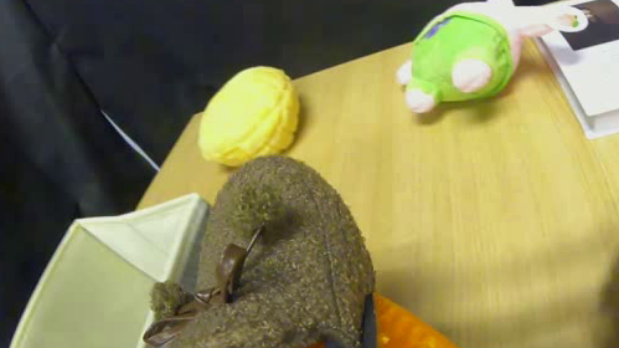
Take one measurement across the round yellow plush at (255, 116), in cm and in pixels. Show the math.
Physical span: about 13.6 cm
Edges: (202, 116), (298, 116)
Span in the image = 298 - 202 = 96 px
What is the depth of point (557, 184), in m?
0.34
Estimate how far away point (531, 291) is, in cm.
26.9
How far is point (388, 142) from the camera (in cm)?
49.4
